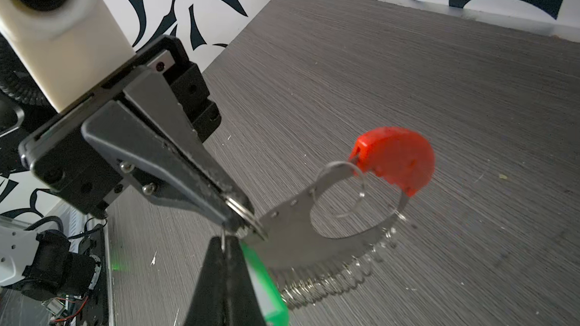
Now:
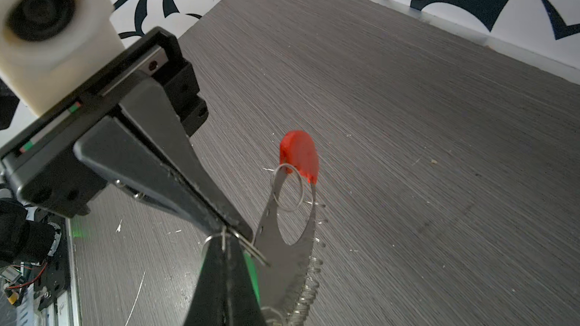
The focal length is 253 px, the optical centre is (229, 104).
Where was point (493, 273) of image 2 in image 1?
out of view
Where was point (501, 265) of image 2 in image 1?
out of view
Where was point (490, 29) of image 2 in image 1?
[555, 16]
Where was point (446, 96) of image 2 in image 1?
[507, 98]
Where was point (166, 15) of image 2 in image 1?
[194, 48]
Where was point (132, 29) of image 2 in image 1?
hidden
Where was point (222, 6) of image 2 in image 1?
[246, 32]
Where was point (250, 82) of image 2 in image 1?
[278, 104]
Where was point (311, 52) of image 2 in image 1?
[340, 66]
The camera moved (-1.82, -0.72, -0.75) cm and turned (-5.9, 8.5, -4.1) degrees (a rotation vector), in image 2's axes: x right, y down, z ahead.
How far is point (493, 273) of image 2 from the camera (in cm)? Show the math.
Match in image 1: out of view, so can't triangulate
Depth: about 24.6 cm
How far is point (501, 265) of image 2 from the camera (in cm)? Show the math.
Match in image 1: out of view, so can't triangulate
Depth: about 24.6 cm
